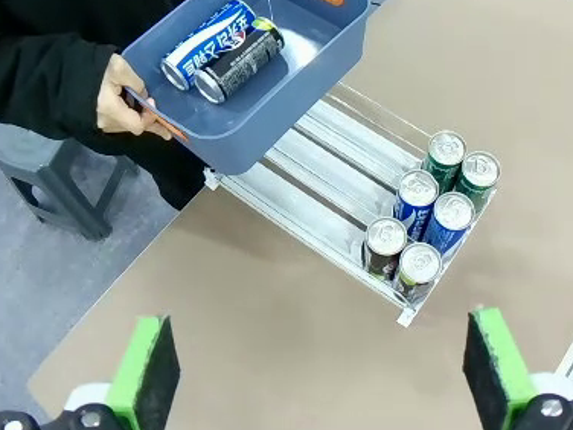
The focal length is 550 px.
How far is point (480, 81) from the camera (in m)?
0.932
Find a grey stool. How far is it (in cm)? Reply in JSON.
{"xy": [37, 163], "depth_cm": 142.9}
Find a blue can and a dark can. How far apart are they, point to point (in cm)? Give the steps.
Blue can: at (220, 34), depth: about 66.3 cm
Dark can: at (223, 78), depth: about 62.6 cm
Offset across the image: about 6.2 cm
Depth offset = 66.3 - 62.6 = 3.7 cm
Straight-line distance = sqrt(offset across the image^2 + depth offset^2) = sqrt(6.2^2 + 3.7^2) = 7.2 cm
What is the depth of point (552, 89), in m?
0.923
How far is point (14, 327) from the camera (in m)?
1.596
